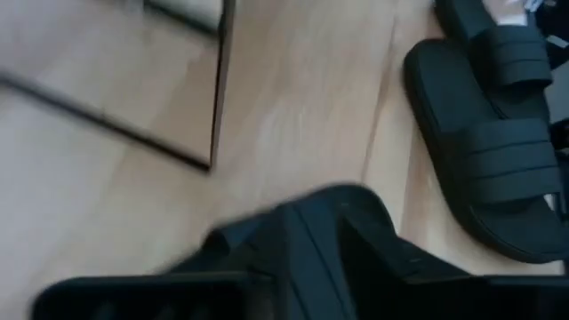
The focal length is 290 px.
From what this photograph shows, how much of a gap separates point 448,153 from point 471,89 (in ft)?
0.35

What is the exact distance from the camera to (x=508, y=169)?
0.862 feet

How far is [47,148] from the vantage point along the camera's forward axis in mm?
204

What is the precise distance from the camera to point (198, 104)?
25.3 centimetres

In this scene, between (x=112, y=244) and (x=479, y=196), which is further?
(x=479, y=196)

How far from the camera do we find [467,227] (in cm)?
27.3

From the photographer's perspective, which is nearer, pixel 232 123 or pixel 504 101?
pixel 232 123

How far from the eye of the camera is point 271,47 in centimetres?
30.3

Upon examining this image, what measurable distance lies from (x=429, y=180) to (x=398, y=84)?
119 millimetres

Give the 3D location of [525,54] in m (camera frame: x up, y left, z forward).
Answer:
(0.133, -0.292, 0.348)

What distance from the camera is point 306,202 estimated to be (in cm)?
23.2

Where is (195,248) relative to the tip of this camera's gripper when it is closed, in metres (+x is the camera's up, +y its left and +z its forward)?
(-0.042, 0.076, 0.097)

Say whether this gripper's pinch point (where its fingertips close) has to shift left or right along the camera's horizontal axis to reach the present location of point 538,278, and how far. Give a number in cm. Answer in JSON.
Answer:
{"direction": "right", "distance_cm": 2.1}

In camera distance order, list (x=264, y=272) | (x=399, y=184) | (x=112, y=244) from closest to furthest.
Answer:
(x=264, y=272)
(x=112, y=244)
(x=399, y=184)

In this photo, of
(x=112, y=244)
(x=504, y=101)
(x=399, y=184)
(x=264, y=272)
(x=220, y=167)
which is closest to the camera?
(x=264, y=272)

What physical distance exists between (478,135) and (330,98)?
144mm

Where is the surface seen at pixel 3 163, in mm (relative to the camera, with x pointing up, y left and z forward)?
(0, 192, 193)

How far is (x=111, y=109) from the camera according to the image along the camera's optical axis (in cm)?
22.9

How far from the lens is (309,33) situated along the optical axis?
1.077 feet

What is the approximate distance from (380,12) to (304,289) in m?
0.36

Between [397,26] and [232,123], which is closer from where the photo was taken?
[232,123]

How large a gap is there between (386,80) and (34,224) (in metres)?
0.34

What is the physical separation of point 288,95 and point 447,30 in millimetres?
273

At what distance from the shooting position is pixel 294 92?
0.948 ft

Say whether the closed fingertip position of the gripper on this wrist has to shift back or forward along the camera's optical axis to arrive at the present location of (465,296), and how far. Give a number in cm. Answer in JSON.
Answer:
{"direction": "back", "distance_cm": 6.9}

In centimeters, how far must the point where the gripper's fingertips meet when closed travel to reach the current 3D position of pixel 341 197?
14.2

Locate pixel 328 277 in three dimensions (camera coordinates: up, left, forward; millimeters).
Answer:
(-85, -31, 213)
